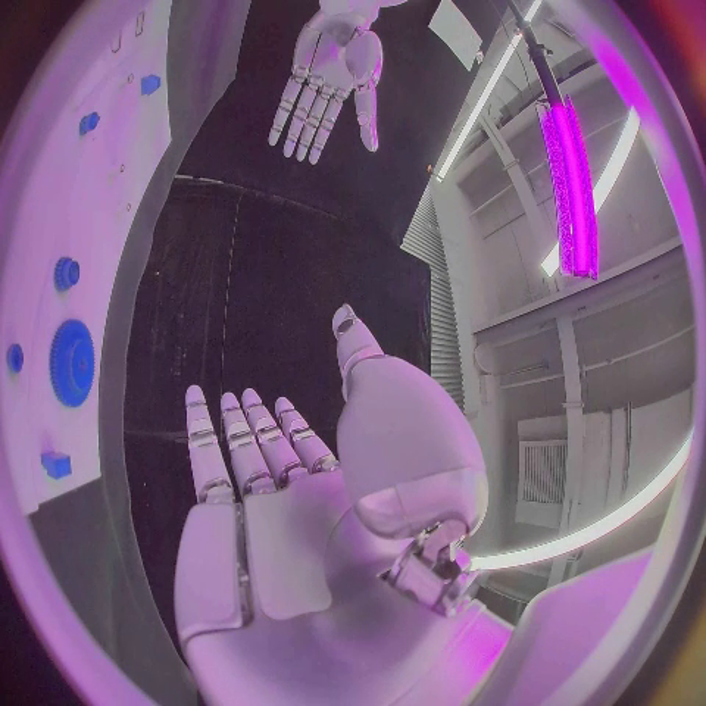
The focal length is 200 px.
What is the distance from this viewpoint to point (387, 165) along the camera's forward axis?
82.2 centimetres

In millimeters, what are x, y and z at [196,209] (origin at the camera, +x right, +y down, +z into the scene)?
(-646, -496, 623)

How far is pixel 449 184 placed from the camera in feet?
6.717

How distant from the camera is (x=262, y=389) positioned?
0.740 meters

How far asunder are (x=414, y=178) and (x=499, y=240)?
2341 millimetres

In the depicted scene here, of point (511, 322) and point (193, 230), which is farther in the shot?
point (511, 322)

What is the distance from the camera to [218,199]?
67.9 cm

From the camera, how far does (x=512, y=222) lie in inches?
76.65

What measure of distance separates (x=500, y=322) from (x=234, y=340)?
208.3 centimetres

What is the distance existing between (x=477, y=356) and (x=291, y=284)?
169.2cm

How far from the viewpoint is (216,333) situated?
26.52 inches

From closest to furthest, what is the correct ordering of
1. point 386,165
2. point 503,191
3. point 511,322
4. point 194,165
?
1. point 194,165
2. point 386,165
3. point 511,322
4. point 503,191

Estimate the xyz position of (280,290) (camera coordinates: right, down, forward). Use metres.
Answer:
(-0.280, -0.214, 0.801)

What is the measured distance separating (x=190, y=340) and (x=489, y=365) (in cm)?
227.0

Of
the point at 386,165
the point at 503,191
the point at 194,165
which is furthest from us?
the point at 503,191

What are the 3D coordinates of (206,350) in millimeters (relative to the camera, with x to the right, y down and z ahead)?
(-534, -7, 649)

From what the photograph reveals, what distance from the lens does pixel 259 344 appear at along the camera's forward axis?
75.0cm

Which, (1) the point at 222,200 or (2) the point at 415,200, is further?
(2) the point at 415,200

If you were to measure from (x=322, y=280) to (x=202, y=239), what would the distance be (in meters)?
0.561

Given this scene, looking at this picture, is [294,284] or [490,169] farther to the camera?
[490,169]

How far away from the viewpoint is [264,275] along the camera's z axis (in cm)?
77.4

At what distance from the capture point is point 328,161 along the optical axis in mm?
760

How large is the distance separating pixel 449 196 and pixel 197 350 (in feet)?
9.457
